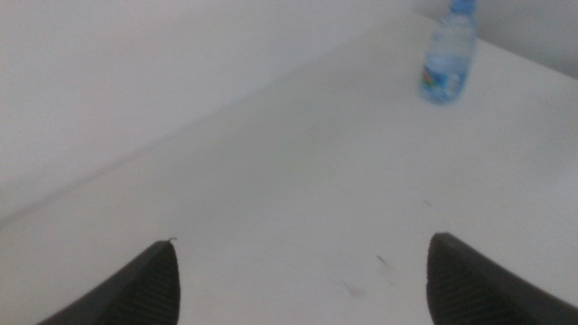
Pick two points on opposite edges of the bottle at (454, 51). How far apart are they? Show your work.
True size ≈ 6.5 cm
Edges: (429, 44), (473, 56)
Apparent size = sqrt((473 - 429)^2 + (56 - 44)^2) = 46 px
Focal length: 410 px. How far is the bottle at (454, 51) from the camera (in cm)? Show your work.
Depth = focal length * true size / apparent size = 410 * 6.5 / 46 = 57.9 cm
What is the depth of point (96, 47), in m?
0.480
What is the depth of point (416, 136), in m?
0.582
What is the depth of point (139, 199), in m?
0.546
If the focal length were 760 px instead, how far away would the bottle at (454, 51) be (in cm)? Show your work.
Depth = focal length * true size / apparent size = 760 * 6.5 / 46 = 107.4 cm
